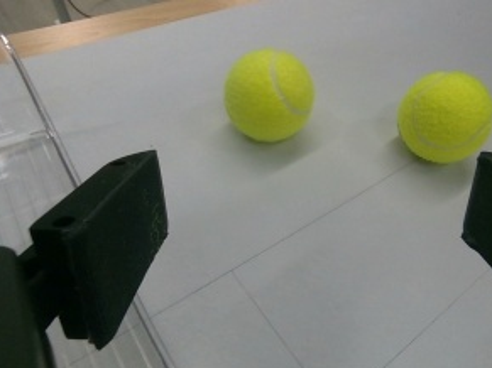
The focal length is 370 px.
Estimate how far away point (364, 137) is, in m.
0.30
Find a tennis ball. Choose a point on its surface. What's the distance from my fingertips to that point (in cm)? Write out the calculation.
Where the fingertips would meet: pixel (308, 186), depth ~ 10.8 cm
Tennis ball: pixel (445, 113), depth ~ 24.3 cm
Ahead = object depth - fingertip depth = 24.3 - 10.8 = 13.5 cm
Right of the fingertips ~ 9.7 cm
Down from the fingertips ~ -5.4 cm
Straight-line distance = sqrt(ahead**2 + right**2 + down**2) = sqrt(13.5**2 + 9.7**2 + (-5.4)**2) = 17.5 cm
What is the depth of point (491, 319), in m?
0.21
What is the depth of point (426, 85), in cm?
25.3
